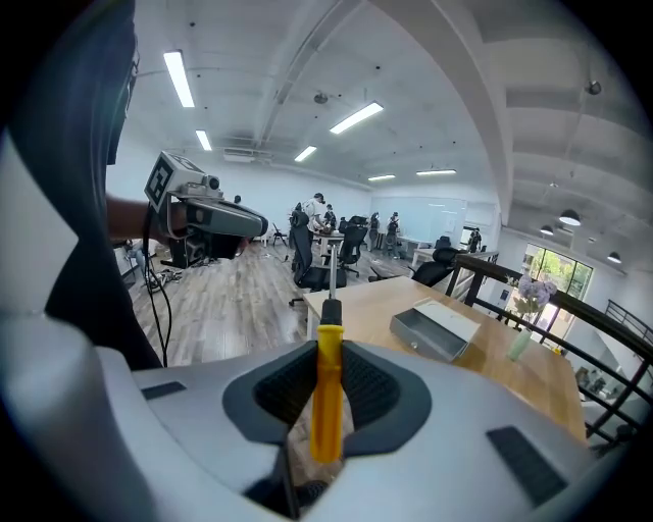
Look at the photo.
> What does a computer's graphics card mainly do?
It mainly processes and renders the images shown on the screen.
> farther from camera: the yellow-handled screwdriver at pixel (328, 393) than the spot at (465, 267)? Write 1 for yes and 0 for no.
0
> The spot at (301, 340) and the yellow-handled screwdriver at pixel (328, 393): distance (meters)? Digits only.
1.48
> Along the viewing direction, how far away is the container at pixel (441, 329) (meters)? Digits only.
0.45
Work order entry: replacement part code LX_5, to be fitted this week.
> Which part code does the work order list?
The work order lists part code LX_5.
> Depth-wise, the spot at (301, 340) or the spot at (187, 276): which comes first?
spot at (301, 340)
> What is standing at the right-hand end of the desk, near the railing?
It is a small vase with pale purple flowers in it.
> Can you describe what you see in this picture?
A gripper holds a screwdriver in a bright, open office with desks, chairs, a railing and several people in the background.
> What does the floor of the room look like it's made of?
Wood or wood-look planks
